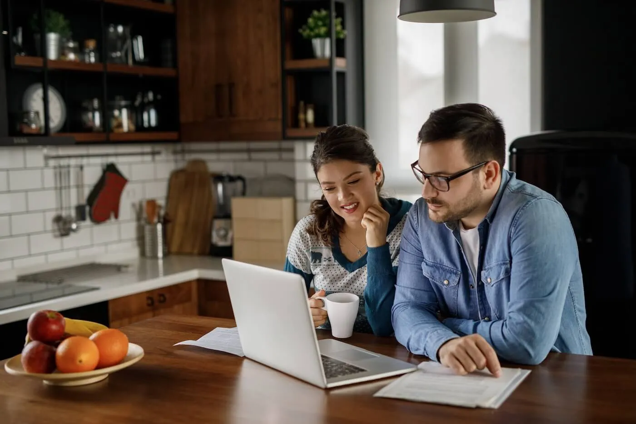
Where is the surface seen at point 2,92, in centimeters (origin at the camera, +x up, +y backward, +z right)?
(52, -327, -137)

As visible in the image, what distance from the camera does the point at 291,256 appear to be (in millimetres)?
2498

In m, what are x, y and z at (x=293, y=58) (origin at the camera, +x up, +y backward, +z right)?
(0.80, -3.96, -0.13)

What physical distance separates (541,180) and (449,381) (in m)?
1.53

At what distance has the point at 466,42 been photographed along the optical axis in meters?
3.75

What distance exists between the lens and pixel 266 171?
4.37 metres

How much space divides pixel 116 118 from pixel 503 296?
269 cm

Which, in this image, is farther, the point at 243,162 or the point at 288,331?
the point at 243,162

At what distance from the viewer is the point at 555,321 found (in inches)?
69.9

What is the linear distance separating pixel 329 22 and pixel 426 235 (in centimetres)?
198

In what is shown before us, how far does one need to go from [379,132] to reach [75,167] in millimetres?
1627

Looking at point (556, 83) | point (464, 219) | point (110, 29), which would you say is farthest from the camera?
point (110, 29)

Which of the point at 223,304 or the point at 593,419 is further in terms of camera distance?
the point at 223,304

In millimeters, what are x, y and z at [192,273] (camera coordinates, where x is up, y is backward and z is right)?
(-311, -3834, -636)

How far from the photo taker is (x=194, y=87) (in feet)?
13.8

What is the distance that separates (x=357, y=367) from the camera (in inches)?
67.0

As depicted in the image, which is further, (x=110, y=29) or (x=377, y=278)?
(x=110, y=29)

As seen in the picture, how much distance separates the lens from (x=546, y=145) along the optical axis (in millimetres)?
2920

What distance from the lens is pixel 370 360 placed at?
176 cm

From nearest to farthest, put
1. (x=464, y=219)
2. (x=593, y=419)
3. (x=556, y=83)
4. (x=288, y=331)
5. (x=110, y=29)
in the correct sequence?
(x=593, y=419), (x=288, y=331), (x=464, y=219), (x=556, y=83), (x=110, y=29)

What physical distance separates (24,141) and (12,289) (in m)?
0.65

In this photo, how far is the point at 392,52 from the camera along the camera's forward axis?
3977 millimetres

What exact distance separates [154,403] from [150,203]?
2901 millimetres
